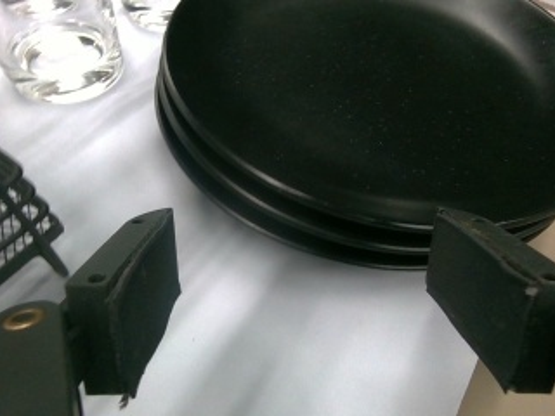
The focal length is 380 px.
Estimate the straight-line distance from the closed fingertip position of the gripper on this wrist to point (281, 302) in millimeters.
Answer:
54

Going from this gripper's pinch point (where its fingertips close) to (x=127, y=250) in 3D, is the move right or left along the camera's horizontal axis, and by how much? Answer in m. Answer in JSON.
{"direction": "left", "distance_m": 0.036}

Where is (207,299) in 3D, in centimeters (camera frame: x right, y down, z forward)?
(-2.9, 3.7, 15.4)

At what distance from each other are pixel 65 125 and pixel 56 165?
28mm

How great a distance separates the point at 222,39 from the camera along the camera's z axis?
0.671 ft

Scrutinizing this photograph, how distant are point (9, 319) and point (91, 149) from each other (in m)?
0.147

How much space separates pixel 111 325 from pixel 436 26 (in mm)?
249

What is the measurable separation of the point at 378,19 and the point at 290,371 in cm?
21.0

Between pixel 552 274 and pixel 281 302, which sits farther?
pixel 281 302

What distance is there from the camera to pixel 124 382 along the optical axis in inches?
2.62

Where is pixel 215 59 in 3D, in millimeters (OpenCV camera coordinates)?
(-32, -77, 193)

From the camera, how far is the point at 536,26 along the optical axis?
21.8cm

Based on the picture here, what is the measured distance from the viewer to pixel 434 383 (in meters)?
0.145

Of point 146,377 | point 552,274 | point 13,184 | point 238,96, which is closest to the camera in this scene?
point 552,274

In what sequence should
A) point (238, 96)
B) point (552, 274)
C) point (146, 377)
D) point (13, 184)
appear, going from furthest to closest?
point (238, 96), point (146, 377), point (13, 184), point (552, 274)

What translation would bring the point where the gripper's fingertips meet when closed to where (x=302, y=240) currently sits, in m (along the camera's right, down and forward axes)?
(0.003, 0.004, 0.026)

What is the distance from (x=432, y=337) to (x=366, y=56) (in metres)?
0.152

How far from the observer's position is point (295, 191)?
0.133 meters

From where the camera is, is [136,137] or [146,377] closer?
[146,377]

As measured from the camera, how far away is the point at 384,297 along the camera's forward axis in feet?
0.533

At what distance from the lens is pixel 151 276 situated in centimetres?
7.8

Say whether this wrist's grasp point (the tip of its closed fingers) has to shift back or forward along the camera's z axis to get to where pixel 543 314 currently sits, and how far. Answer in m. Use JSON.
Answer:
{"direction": "back", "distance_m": 0.047}

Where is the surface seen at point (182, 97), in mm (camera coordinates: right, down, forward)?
(-40, -47, 159)

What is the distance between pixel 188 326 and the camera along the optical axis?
14.7 centimetres

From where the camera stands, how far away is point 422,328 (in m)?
0.156

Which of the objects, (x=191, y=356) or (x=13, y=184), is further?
(x=191, y=356)

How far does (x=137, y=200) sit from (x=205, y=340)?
0.074 meters
